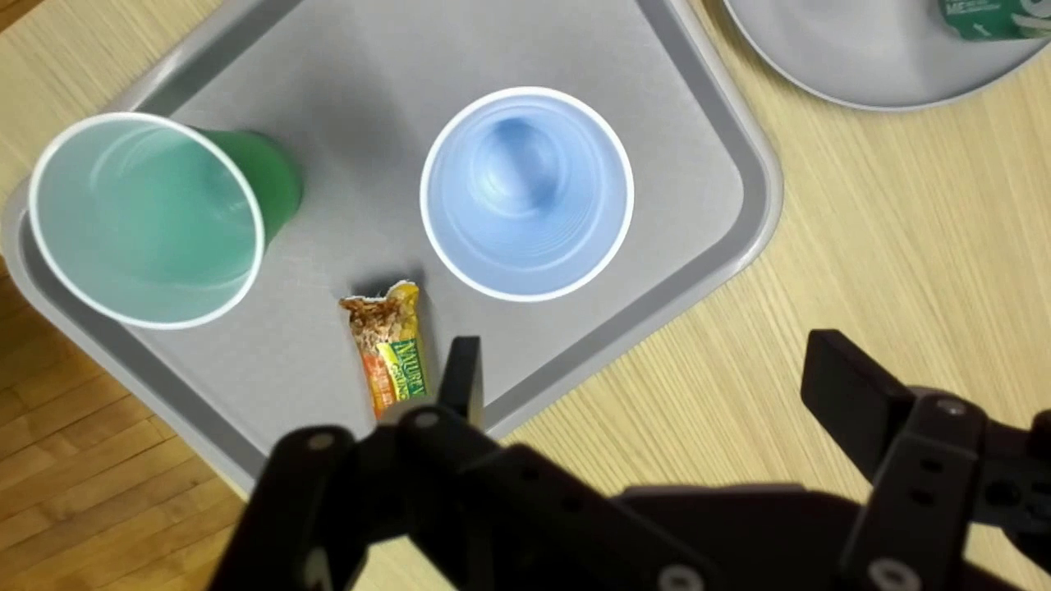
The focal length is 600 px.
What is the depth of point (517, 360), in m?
0.415
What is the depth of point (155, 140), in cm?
28.8
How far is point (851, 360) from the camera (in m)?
0.137
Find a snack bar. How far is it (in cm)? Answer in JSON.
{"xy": [391, 352], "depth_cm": 37.6}
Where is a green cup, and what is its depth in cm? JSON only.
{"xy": [156, 219], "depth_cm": 31.3}
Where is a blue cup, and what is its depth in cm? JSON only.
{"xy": [526, 194], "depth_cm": 37.7}
